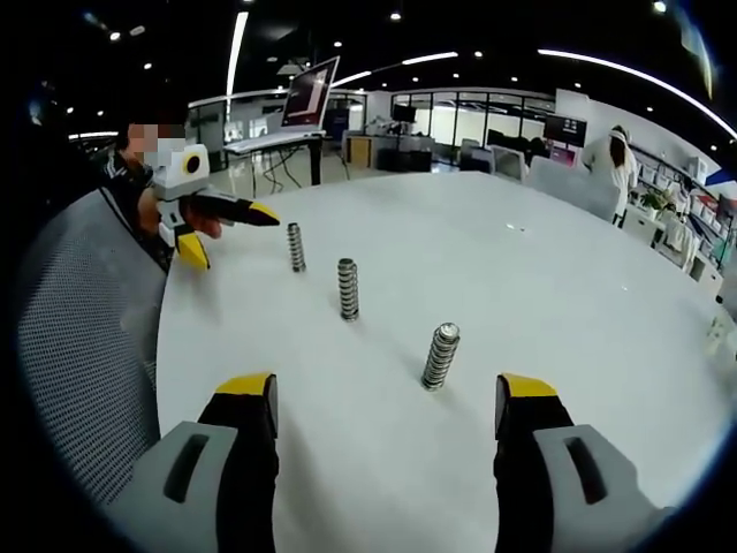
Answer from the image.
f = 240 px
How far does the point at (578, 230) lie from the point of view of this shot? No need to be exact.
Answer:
Looks like 50cm.
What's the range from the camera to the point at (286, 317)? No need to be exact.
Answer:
It's roughly 22cm from the lens.
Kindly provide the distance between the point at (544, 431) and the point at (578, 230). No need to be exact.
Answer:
I'd say 70cm.
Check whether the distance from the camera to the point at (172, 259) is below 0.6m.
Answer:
yes
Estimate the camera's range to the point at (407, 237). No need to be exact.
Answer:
Its depth is about 38cm.
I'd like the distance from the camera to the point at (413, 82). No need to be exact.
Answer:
The point at (413, 82) sits about 475cm away.
